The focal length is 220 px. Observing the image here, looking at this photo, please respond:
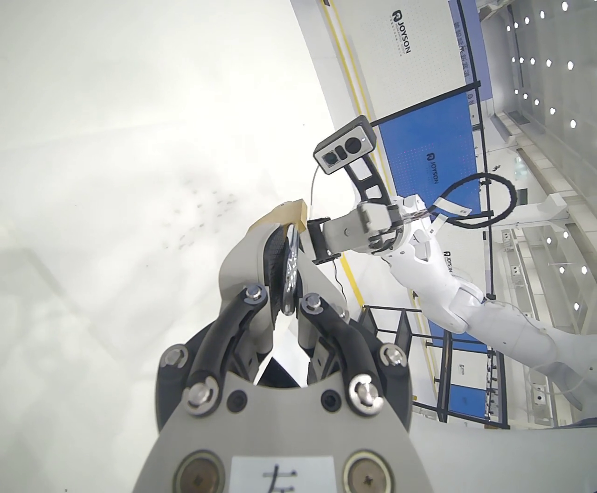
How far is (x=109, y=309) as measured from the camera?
0.673 ft

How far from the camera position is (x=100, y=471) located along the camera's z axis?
0.610 ft

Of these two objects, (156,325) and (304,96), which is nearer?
(156,325)

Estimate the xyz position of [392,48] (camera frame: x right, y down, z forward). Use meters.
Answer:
(0.967, -1.883, 1.999)

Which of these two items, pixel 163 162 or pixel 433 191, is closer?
pixel 163 162

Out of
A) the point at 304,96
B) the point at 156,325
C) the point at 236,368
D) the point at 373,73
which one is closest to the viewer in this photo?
the point at 236,368

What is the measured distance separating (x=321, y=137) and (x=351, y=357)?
0.576m

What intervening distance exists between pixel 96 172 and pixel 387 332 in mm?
3077

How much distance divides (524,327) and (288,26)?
76.9 centimetres

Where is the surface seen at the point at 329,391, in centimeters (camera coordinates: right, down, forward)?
(1.1, 4.2, 6.3)

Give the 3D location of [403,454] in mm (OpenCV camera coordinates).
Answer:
(28, 51, 51)

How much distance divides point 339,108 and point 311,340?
2.635m

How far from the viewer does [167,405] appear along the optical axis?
0.202ft

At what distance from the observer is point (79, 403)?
181mm

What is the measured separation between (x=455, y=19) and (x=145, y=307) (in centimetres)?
287.1

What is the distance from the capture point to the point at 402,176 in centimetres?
261.2

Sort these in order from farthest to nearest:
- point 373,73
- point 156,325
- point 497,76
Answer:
point 497,76, point 373,73, point 156,325

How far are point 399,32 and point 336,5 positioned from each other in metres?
0.698

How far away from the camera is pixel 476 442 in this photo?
33.2 centimetres

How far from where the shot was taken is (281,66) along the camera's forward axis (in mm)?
433

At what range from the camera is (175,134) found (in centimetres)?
26.2

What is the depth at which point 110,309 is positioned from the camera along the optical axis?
0.673 ft

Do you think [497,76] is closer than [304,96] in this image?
No
